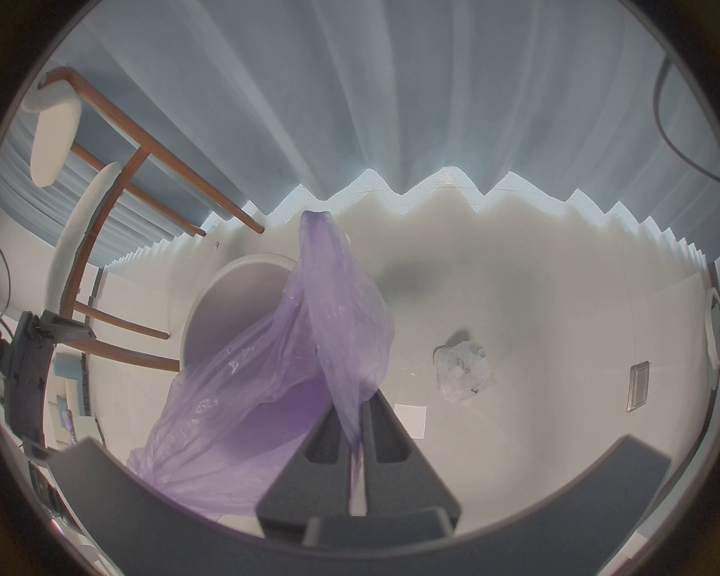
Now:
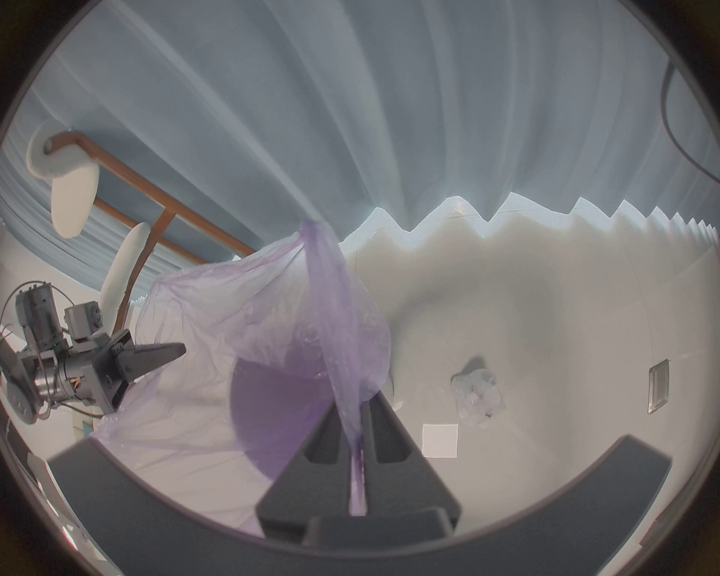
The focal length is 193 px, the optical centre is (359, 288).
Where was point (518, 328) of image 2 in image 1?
[506, 305]
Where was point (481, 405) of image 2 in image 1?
[467, 380]
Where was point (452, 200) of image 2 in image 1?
[449, 169]
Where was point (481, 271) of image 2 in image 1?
[472, 244]
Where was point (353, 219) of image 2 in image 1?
[342, 177]
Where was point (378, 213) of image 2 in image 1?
[369, 175]
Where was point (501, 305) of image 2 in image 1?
[490, 280]
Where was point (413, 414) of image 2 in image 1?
[391, 388]
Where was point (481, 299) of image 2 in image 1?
[470, 272]
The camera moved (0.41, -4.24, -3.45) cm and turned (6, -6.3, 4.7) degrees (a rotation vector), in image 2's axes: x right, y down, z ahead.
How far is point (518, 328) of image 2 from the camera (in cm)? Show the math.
In image 1: (506, 305)
Lens distortion: too large to triangulate
Depth ≈ 33.3 cm
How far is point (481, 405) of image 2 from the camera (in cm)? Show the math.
In image 1: (467, 380)
Lens distortion: too large to triangulate
Depth ≈ 28.7 cm
